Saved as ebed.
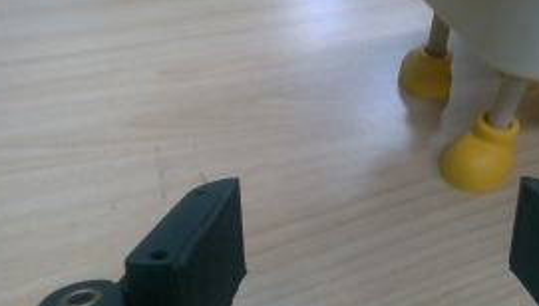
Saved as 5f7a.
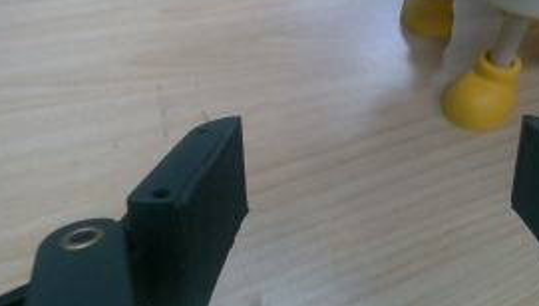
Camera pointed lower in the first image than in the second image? no
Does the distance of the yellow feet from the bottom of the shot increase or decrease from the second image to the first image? decrease
